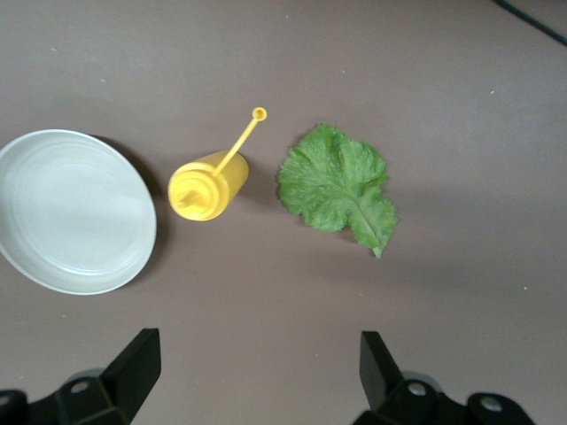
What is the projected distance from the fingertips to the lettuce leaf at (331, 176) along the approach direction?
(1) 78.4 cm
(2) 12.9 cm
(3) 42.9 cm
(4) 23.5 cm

4

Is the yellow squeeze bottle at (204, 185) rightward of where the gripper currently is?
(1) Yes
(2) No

2

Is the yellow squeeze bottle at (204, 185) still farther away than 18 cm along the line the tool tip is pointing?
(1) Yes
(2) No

2

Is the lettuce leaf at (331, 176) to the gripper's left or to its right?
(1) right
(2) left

1

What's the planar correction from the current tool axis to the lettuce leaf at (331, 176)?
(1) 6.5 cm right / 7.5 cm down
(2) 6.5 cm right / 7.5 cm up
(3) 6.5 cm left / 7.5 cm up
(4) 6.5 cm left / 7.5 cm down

2

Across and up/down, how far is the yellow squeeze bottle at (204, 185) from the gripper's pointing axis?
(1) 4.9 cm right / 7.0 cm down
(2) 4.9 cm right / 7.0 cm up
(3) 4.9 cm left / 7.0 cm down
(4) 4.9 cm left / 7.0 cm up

4

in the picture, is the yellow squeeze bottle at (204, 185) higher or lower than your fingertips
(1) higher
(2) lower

1

